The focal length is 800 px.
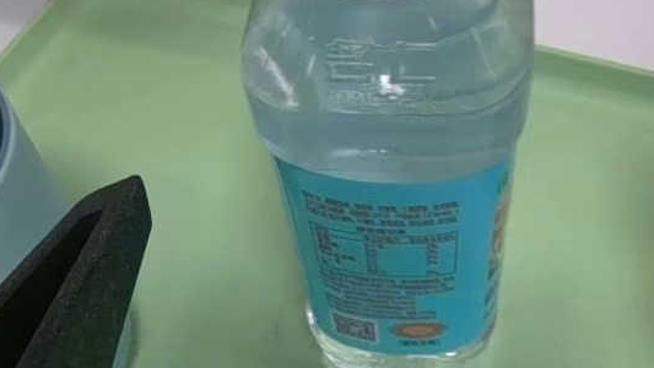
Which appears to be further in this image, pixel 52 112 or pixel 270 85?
pixel 52 112

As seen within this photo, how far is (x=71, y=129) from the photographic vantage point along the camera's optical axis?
1.083 ft

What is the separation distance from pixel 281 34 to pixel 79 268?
0.235 ft

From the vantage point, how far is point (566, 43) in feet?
1.091

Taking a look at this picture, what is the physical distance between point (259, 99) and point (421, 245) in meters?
0.050

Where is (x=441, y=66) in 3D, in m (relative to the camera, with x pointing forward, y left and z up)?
(0.148, -0.021, 0.022)

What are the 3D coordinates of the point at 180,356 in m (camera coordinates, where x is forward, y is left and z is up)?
(0.263, 0.048, -0.057)

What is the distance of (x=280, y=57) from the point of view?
0.510 ft

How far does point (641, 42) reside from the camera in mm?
329

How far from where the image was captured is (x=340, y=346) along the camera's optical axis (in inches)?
9.25

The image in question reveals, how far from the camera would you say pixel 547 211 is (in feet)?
0.923

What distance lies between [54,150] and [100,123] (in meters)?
0.021

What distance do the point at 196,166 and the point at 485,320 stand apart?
137 millimetres

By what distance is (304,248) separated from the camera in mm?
198

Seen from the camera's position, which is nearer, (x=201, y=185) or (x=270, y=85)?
(x=270, y=85)

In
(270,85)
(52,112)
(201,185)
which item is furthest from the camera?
(52,112)

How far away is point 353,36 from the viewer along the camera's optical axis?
147 mm

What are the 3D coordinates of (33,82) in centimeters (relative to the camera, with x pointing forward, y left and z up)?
(34.8, 12.3, 4.2)

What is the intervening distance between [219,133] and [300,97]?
0.558 ft

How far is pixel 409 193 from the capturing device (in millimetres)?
166

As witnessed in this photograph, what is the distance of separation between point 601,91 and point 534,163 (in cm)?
4.5

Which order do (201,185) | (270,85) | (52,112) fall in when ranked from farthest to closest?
1. (52,112)
2. (201,185)
3. (270,85)
